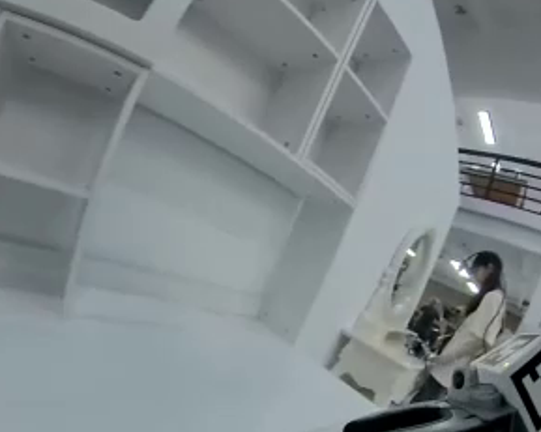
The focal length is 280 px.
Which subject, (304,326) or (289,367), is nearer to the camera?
(289,367)

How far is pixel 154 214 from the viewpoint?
2.555ft

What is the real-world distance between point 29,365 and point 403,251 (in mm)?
1836

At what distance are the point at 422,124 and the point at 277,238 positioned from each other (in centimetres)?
115.7

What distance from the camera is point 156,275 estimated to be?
800 millimetres

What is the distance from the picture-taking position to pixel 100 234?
69.2 cm

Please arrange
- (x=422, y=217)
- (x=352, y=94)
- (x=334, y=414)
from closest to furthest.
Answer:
1. (x=334, y=414)
2. (x=352, y=94)
3. (x=422, y=217)

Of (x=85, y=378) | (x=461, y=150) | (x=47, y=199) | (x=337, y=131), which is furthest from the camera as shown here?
(x=461, y=150)

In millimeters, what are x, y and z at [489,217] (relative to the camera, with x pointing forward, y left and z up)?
(3515, -3084, 152)

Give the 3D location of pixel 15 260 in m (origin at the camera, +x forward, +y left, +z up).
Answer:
(0.563, 0.628, -0.067)

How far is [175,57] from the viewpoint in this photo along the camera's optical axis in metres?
0.745

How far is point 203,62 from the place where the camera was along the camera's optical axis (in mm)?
796

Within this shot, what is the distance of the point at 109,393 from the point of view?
12.55 inches

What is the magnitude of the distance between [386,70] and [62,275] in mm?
1258

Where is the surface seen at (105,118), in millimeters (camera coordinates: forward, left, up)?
(674, 403, 262)

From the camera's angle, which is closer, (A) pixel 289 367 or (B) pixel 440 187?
(A) pixel 289 367

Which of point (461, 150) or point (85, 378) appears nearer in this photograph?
point (85, 378)

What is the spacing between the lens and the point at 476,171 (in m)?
4.114

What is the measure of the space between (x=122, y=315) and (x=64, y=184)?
12.91 inches

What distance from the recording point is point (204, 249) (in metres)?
0.892

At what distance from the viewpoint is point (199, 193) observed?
0.854 meters

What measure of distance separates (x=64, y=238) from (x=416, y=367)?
1.643 m

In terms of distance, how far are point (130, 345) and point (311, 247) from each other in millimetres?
683
